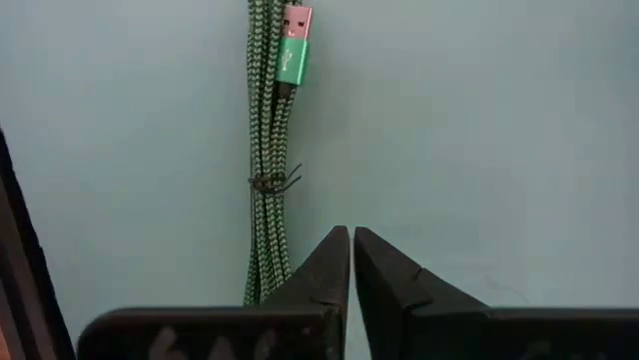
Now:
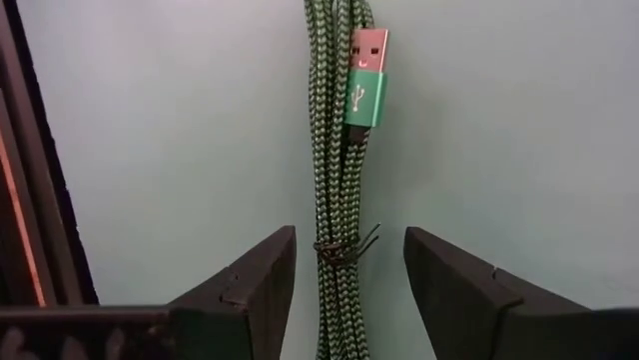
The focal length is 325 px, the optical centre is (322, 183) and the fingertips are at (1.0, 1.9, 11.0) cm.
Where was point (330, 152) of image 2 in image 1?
[263, 102]
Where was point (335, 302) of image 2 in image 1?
[264, 224]
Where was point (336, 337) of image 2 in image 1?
[264, 253]
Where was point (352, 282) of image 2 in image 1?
[279, 209]
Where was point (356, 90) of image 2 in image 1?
[286, 54]
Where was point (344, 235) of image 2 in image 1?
[273, 171]
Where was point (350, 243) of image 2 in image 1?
[278, 179]
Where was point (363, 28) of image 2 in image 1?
[293, 5]
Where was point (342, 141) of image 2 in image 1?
[273, 94]
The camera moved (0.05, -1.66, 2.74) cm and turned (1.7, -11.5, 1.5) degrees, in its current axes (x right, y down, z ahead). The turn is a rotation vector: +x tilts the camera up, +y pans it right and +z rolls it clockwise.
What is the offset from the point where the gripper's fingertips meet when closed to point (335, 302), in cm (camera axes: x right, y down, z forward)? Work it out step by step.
Same point in image 1: (264, 224)
Lens distortion: small
Without the rotation = (264, 224) rotated by (-1.7, 11.5, -1.5) degrees = (331, 234)
Disparity in y = 234 − 302 = -68 px
Pixels from centre = 234 − 183 = 51 px
Depth = (focal length × move down − pixels from centre × move ahead) ÷ disparity = (325 × (-1.66) − 51 × 2.74) ÷ (-68) = (-539.5 − 139.74) ÷ (-68) = -679.24 ÷ (-68) = 10.0 cm
Right of the camera = (x − centre x) × depth ÷ focal length = (335 − 322) × 10.0 ÷ 325 = 0.4 cm
Down from the camera = (y − centre y) × depth ÷ focal length = (302 − 183) × 10.0 ÷ 325 = 3.7 cm
From the fingertips = (right, down, depth) − fingertips = (0.4, 3.7, 10.0) − (1.0, 1.9, 11.0) = (-0.6, 1.8, -1.0) cm
Between the fingers? maybe
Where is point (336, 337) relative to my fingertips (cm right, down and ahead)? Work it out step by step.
Same point in image 1: (264, 253)
Lens distortion: small
Without the rotation = (264, 253) rotated by (-1.7, 11.5, -1.5) degrees = (332, 263)
Disparity in y = 263 − 337 = -74 px
Pixels from centre = 263 − 183 = 80 px
Depth = (focal length × move down − pixels from centre × move ahead) ÷ disparity = (325 × (-1.66) − 80 × 2.74) ÷ (-74) = (-539.5 − 219.2) ÷ (-74) = -758.7 ÷ (-74) = 10.3 cm
Right of the camera = (x − centre x) × depth ÷ focal length = (336 − 322) × 10.3 ÷ 325 = 0.4 cm
Down from the camera = (y − centre y) × depth ÷ focal length = (337 − 183) × 10.3 ÷ 325 = 4.9 cm
From the fingertips = (right, down, depth) − fingertips = (0.4, 4.9, 10.3) − (1.0, 1.9, 11.0) = (-0.6, 3.0, -0.7) cm
Between the fingers? no
